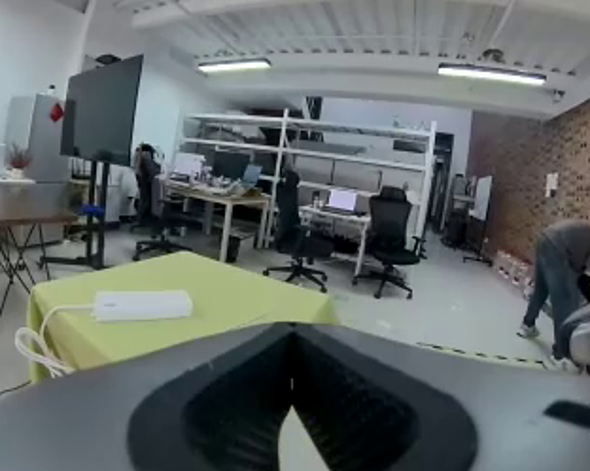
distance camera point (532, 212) 3.43 m
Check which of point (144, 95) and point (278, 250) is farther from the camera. Point (144, 95)
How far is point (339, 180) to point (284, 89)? 1.87 m
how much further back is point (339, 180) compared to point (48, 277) 3.77 m
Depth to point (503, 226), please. 4.28 m
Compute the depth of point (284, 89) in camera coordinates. 4.05 m
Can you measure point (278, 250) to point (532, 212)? 3.64 m
